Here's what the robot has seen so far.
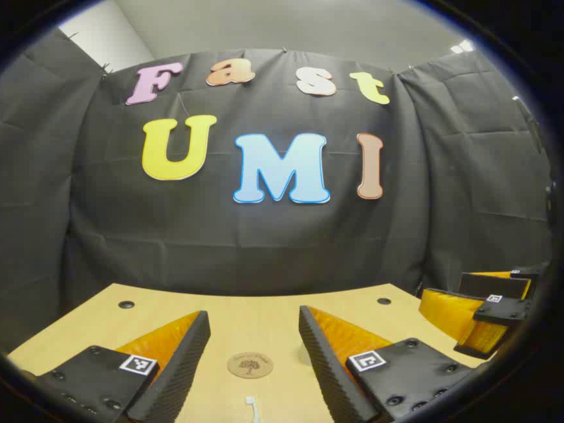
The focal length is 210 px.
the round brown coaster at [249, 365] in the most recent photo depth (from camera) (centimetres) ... 33.5
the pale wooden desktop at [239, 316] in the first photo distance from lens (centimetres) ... 56.4
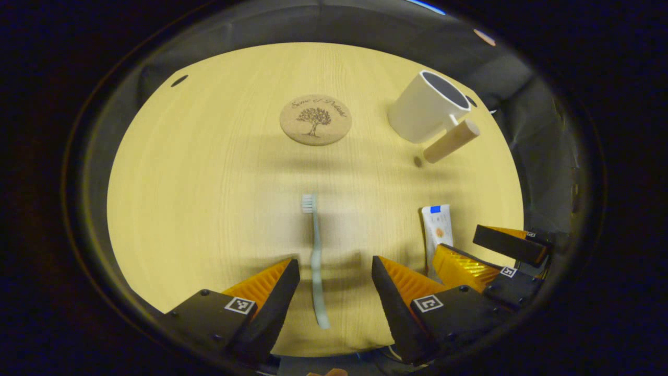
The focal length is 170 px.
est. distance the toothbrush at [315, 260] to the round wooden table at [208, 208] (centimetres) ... 12.9
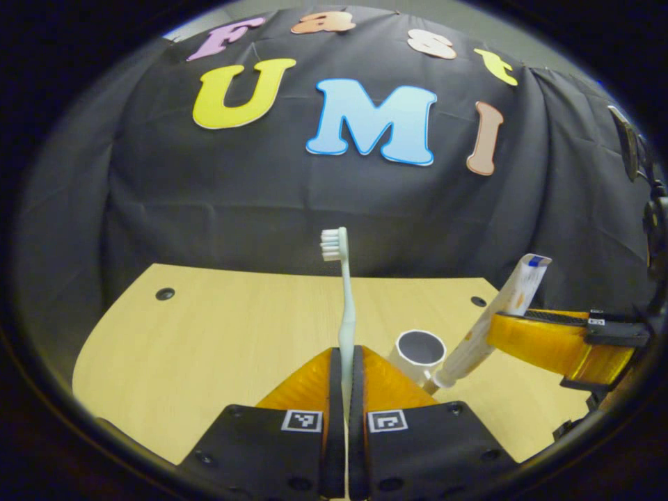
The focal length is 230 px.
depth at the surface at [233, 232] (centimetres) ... 68.2
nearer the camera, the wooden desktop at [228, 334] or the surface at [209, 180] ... wooden desktop at [228, 334]
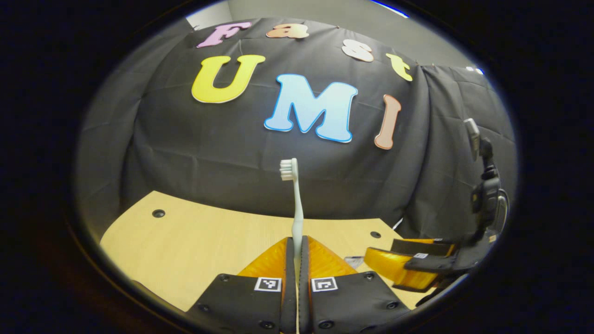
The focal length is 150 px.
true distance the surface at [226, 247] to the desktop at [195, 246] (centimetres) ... 10.6
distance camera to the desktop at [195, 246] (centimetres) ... 32.7
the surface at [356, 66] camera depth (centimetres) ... 59.1
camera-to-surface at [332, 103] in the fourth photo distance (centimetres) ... 62.0
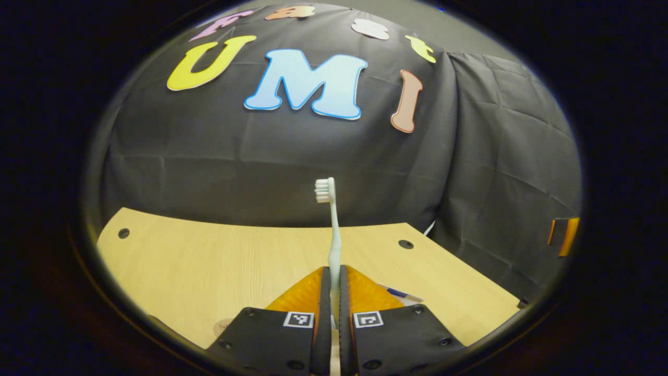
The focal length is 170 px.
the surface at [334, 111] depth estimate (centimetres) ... 50.8
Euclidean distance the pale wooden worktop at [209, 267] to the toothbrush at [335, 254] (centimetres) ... 33.2
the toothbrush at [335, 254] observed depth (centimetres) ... 13.0
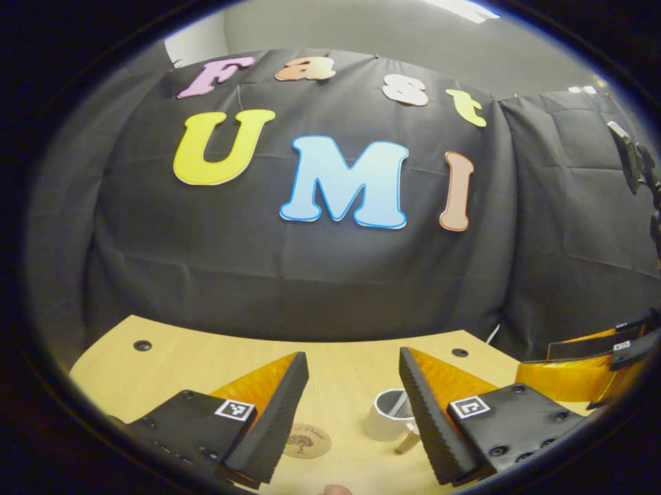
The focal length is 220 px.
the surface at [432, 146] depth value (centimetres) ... 73.6
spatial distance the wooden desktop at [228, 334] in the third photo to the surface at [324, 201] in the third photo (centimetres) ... 49.2
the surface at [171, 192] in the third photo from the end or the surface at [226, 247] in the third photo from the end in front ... surface at [226, 247] in the third photo from the end
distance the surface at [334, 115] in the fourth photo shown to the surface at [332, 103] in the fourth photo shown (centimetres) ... 7.3
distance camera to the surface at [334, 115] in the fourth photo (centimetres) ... 63.3
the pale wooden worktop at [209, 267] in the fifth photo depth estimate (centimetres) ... 25.9
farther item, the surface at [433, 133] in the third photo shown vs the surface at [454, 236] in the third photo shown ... surface at [454, 236] in the third photo shown
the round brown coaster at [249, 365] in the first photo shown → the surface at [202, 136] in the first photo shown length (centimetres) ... 93.4
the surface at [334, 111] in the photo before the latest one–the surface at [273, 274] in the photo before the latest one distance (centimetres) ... 57.0
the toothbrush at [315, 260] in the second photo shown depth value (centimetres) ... 14.6
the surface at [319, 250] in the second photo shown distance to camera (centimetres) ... 15.1
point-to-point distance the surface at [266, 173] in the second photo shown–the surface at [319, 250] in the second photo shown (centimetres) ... 10.4
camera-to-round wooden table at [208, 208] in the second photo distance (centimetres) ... 14.3
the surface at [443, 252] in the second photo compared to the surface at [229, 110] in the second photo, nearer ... surface at [443, 252] in the second photo
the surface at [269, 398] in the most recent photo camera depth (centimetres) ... 7.9
